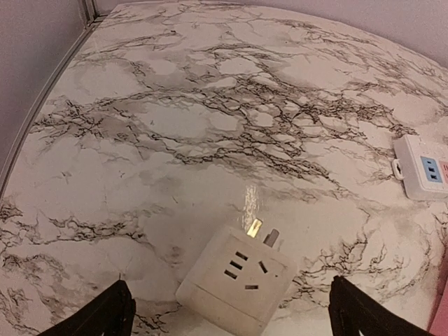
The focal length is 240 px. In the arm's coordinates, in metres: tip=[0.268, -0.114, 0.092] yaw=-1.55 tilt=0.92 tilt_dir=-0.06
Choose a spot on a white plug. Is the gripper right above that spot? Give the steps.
White plug: pixel (235, 286)
Where the gripper would land: (225, 294)
Offset right in the image ≈ 0.005 m
Offset up in the image ≈ 0.004 m
Image right, in the arm's axes = (cos(yaw), sin(yaw)) = (cos(-1.55), sin(-1.55)) = (0.021, -1.000)
Image up, in the arm's axes = (-sin(yaw), cos(yaw)) = (1.000, 0.021)
Move = offset right × image right + offset up × image up = 0.005 × (0.021, -1.000) + 0.004 × (1.000, 0.021) = (0.004, -0.005) m
Target = tip + move = (0.268, -0.114) + (0.004, -0.005) = (0.272, -0.119) m
Distance to move = √(0.004² + (-0.005)²) = 0.006 m
Lined up (within 0.02 m)? 0.006 < 0.02, so yes
